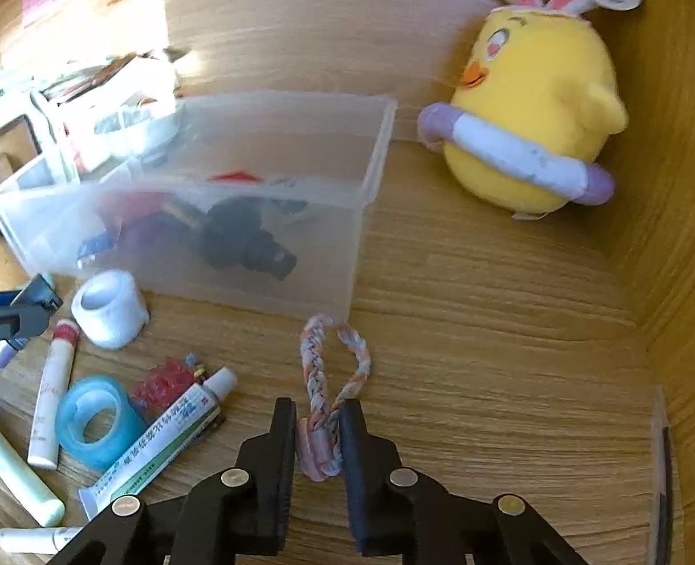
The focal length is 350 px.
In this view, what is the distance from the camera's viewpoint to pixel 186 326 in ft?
0.551

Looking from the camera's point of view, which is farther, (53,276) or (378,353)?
(53,276)

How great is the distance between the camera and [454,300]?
190mm

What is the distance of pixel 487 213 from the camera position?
0.264 m

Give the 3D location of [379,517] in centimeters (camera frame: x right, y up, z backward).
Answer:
(0.8, -4.9, -6.3)

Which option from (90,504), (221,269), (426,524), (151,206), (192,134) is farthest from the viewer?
(192,134)

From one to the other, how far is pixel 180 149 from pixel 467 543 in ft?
1.108

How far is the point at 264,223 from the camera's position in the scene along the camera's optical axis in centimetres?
13.5

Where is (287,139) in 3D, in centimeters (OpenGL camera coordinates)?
(-4.6, 11.6, -26.5)

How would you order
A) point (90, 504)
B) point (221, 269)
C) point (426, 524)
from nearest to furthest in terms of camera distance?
point (426, 524), point (90, 504), point (221, 269)

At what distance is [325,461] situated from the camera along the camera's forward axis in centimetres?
10.3

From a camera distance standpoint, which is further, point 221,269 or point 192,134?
point 192,134

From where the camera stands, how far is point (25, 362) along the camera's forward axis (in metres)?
0.140

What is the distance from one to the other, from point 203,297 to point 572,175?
0.737 feet

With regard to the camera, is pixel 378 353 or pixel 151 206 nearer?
pixel 151 206

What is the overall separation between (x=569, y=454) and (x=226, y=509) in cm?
14.6

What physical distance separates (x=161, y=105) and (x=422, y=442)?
1.047ft

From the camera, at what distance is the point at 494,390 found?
0.148 metres

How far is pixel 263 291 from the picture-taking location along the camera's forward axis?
0.166 m

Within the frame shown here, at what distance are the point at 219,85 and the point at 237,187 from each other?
1.011 ft

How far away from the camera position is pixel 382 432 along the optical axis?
132 millimetres

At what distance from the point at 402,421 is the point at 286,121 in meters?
0.229

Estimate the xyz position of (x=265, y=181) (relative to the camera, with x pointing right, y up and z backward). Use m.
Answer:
(-0.067, 0.087, -0.286)
